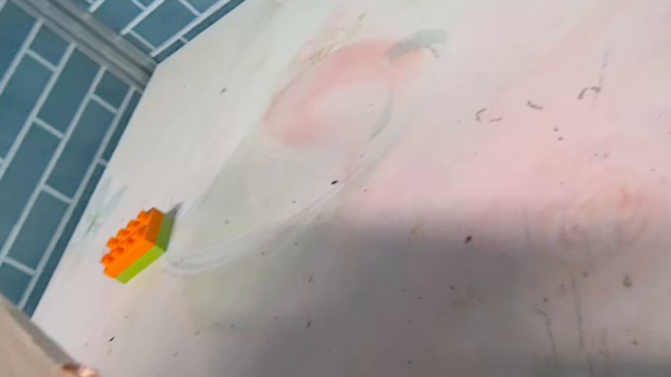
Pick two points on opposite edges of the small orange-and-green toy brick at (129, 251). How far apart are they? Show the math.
Real span ~ 7.0 cm
Opposite edges: (105, 273), (168, 219)
Apparent span = sqrt((168 - 105)**2 + (273 - 219)**2) = 83 px
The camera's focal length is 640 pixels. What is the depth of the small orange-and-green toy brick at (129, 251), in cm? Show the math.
Depth = focal length * real span / apparent span = 640 * 7.0 / 83 = 54.0 cm
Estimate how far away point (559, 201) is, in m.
0.235
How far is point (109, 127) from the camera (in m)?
0.834
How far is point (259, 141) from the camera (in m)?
0.463
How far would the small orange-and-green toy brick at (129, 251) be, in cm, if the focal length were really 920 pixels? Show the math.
Depth = focal length * real span / apparent span = 920 * 7.0 / 83 = 77.6 cm
